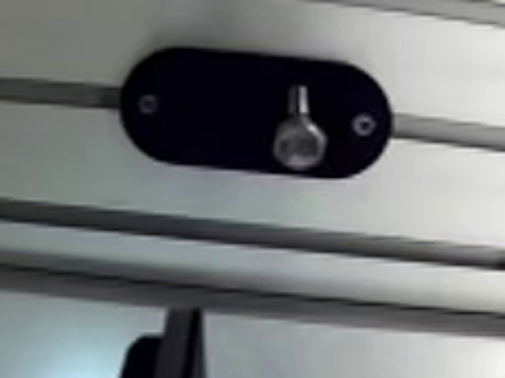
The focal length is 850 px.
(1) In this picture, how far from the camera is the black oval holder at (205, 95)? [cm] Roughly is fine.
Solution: Roughly 31 centimeters.
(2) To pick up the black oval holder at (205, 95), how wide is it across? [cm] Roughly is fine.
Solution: Close to 4 centimeters.
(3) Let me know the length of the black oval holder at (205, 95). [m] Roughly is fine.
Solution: Approximately 0.10 meters.
